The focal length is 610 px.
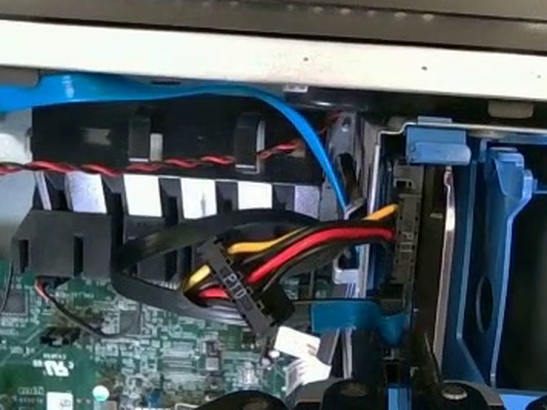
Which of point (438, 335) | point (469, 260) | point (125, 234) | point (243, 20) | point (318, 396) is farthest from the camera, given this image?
point (125, 234)

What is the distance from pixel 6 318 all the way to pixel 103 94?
21.5 cm

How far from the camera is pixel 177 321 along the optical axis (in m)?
0.322

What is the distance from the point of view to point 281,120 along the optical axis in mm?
211

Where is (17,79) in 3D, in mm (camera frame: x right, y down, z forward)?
(-63, -32, 157)

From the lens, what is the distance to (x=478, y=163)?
0.644ft

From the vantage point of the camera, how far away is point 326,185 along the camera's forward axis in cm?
21.9

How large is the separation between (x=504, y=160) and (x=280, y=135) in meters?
0.078

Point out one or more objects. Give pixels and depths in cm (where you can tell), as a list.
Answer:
- disk (417,252): 16.8 cm
- blue cable (151,92)

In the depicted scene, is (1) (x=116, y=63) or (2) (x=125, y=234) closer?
(1) (x=116, y=63)

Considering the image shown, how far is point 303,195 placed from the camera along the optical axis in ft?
0.726

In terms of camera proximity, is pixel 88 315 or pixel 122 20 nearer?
pixel 122 20

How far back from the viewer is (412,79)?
14.1cm

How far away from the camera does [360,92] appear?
16.4 cm

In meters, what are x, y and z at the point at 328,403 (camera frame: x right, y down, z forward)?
(0.009, 0.033, 0.103)

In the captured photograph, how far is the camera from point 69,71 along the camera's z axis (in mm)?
152

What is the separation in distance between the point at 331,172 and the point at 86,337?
0.605 ft
